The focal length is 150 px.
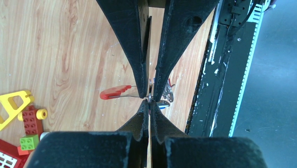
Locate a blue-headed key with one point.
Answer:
[163,104]

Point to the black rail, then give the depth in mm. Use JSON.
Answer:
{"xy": [224, 87], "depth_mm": 425}

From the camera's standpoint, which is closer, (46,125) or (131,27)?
(131,27)

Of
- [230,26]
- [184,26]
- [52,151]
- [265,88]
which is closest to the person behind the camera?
[52,151]

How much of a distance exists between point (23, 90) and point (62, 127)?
0.454 ft

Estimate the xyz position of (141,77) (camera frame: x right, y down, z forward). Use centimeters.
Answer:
(-0.7, -0.6, 11.1)

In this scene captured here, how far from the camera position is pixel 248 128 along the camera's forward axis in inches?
17.31

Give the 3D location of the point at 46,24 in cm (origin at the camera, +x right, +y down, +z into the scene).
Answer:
(-27.6, -16.0, 39.5)

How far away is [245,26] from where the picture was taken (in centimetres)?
41.0

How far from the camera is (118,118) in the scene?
0.426 metres

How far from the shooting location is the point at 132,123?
0.088 m

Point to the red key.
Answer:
(114, 92)

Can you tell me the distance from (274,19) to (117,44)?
1.437ft

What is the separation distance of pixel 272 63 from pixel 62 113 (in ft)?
1.995

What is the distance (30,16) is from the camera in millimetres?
392

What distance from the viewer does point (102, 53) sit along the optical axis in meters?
0.407

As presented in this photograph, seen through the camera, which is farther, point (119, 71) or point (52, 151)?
point (119, 71)

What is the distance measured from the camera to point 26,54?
1.314 ft

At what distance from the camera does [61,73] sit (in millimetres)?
408

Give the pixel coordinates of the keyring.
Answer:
[169, 92]

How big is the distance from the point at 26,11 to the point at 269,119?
2.416ft
